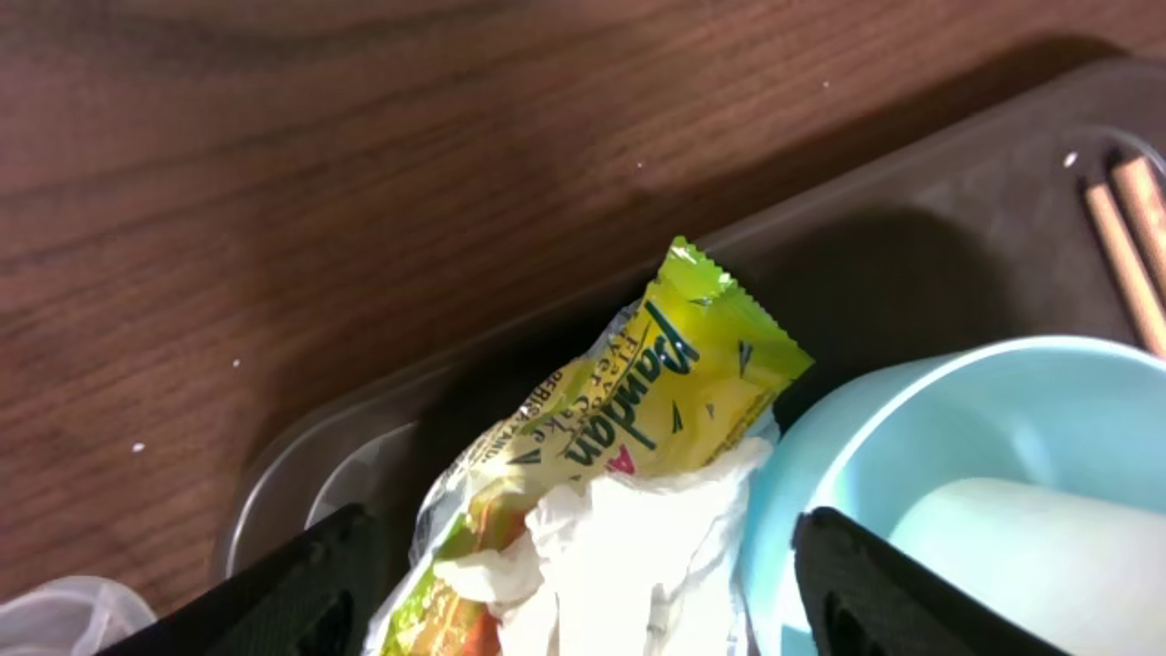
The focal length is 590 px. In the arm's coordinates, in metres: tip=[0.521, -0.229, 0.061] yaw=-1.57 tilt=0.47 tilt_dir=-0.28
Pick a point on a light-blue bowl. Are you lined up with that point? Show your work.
Light-blue bowl: at (1033, 410)
Spot straight below the gripper: (568, 497)
Gap right in the image ≈ 0.127 m
Gap up in the image ≈ 0.013 m
Image right, in the arm's axes = (cos(yaw), sin(yaw)) = (cos(-1.57), sin(-1.57)) = (0.001, -1.000)
Image up, in the arm's axes = (-sin(yaw), cos(yaw)) = (1.000, 0.001)
Move = gap right × image right + gap up × image up = 0.127 × (0.001, -1.000) + 0.013 × (1.000, 0.001) = (0.013, -0.127) m
Goal = tip + move = (0.521, -0.229) + (0.013, -0.127) = (0.534, -0.356) m
Length of the move = √(0.013² + (-0.127)²) = 0.128 m
Lined up (within 0.02 m)? 0.128 ≥ 0.02, so no
